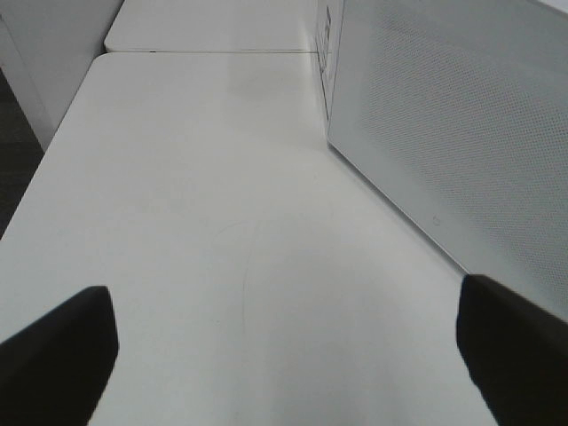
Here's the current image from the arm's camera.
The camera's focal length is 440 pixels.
1. Which is farther away in this picture, the surface at (x=96, y=70) or the surface at (x=423, y=343)?
The surface at (x=96, y=70)
2. Which is farther away in this picture, the surface at (x=128, y=111) or the surface at (x=508, y=280)?
The surface at (x=128, y=111)
3. Which is farther away in this picture, the surface at (x=516, y=261) or the surface at (x=174, y=121)?
The surface at (x=174, y=121)
4. Quick one: depth of the surface at (x=435, y=131)?
374 millimeters
5. How far is the surface at (x=423, y=343) from the surface at (x=508, y=280)?
88 millimeters
6. How far is the surface at (x=96, y=70) away from the surface at (x=435, y=131)?
513 millimeters
